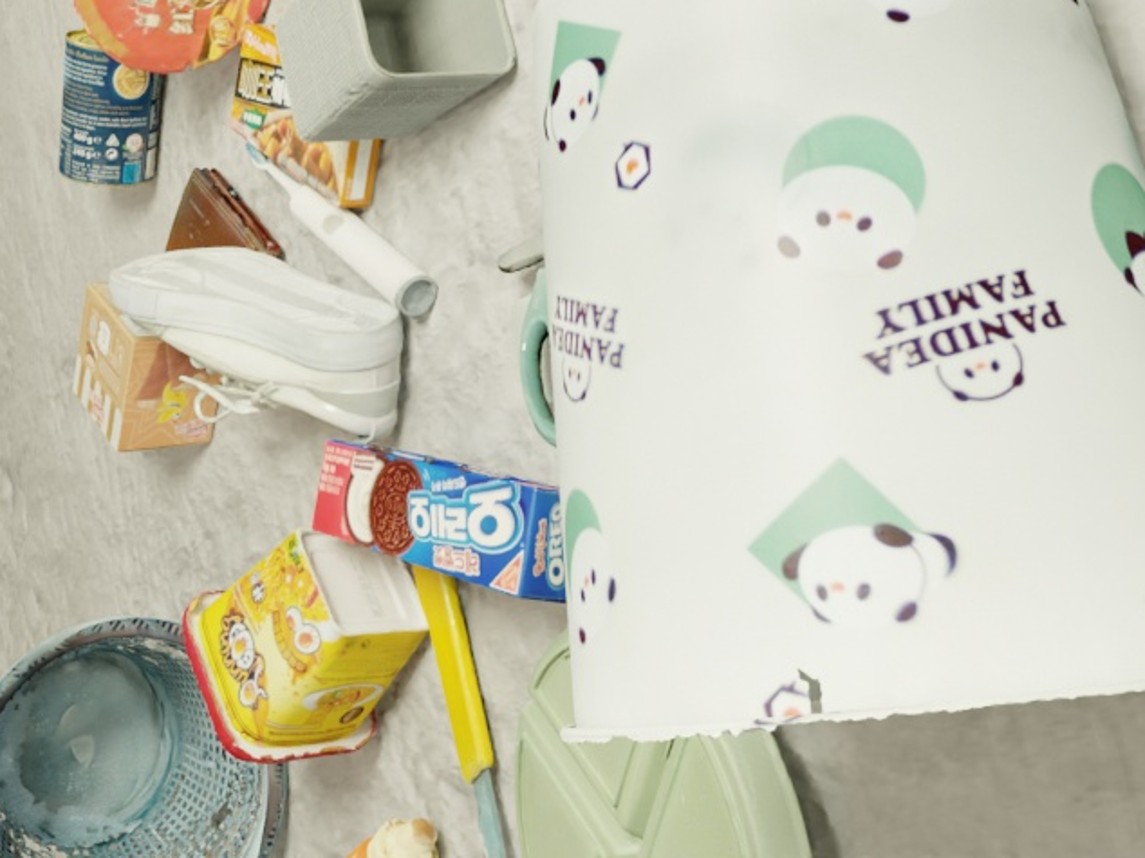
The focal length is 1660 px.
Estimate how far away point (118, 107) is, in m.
1.23
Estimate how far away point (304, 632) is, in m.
0.95
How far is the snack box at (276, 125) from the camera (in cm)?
105.7
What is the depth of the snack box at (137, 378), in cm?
122.8
